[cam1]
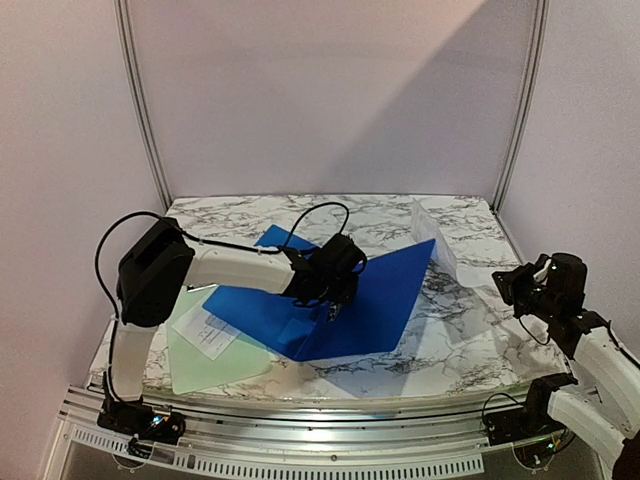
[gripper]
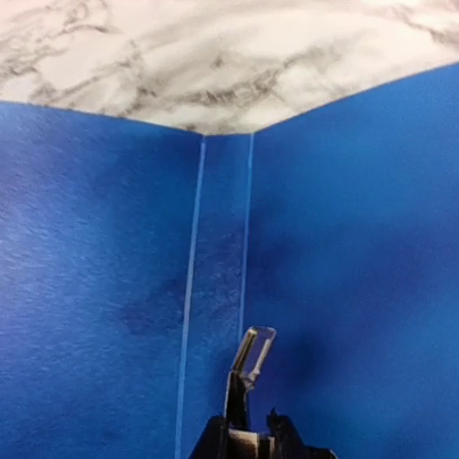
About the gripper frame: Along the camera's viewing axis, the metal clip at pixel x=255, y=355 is 114 mm out.
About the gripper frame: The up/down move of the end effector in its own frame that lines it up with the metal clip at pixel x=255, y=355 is 5 mm up.
